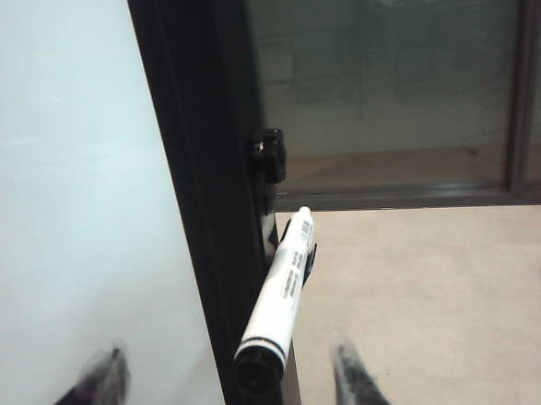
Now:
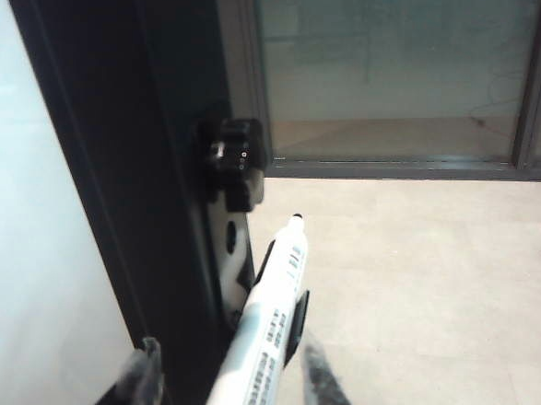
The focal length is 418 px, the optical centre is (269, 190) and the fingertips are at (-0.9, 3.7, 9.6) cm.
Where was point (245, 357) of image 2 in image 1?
[280, 270]
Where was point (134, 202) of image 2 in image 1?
[213, 179]
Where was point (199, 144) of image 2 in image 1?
[248, 144]
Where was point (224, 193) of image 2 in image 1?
[263, 172]
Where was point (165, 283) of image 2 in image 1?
[229, 231]
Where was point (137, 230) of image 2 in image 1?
[214, 196]
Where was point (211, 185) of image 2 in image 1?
[256, 167]
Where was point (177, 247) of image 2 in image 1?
[237, 205]
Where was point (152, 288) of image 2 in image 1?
[220, 235]
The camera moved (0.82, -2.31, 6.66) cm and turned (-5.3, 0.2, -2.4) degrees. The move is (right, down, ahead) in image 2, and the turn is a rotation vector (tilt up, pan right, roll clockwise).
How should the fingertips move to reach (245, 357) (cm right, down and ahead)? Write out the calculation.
In image 1: (280, 270)
Lens distortion: small
With the camera's turn undone = (280, 270) rotated by (5.3, -0.2, 2.4) degrees = (276, 231)
Shift in y = 231 − 357 = -126 px
Pixels from centre = 231 − 190 = 41 px
Depth = (focal length × move down − pixels from centre × move ahead) / shift = (418 × (-2.31) − 41 × 6.66) / (-126) = (-965.58 − 273.06) / (-126) = -1238.64 / (-126) = 9.8 cm
Right of the camera = (x − centre x) × depth / focal length = (245 − 269) × 9.8 / 418 = -0.6 cm
Down from the camera = (y − centre y) × depth / focal length = (357 − 190) × 9.8 / 418 = 3.9 cm
Offset = (right, down, depth) − fingertips = (-0.6, 3.9, 9.8) − (-0.9, 3.7, 9.6) = (0.3, 0.2, 0.2) cm
Would the fingertips close on that exact spot? yes
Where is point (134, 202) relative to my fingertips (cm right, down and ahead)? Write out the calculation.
In image 1: (213, 179)
Lens distortion: small
With the camera's turn undone = (213, 179) rotated by (5.3, -0.2, 2.4) degrees = (212, 138)
Shift in x = 212 − 134 = 78 px
Pixels from centre = 212 − 269 = -57 px
Depth = (focal length × move right − pixels from centre × move ahead) / shift = (418 × 0.82 − (-57) × 6.66) / 78 = (342.76 − (-379.62)) / 78 = 722.38 / 78 = 9.3 cm
Right of the camera = (x − centre x) × depth / focal length = (134 − 269) × 9.3 / 418 = -3.0 cm
Down from the camera = (y − centre y) × depth / focal length = (202 − 190) × 9.3 / 418 = 0.3 cm
Offset = (right, down, depth) − fingertips = (-3.0, 0.3, 9.3) − (-0.9, 3.7, 9.6) = (-2.1, -3.4, -0.3) cm
Would the fingertips close on that exact spot? no
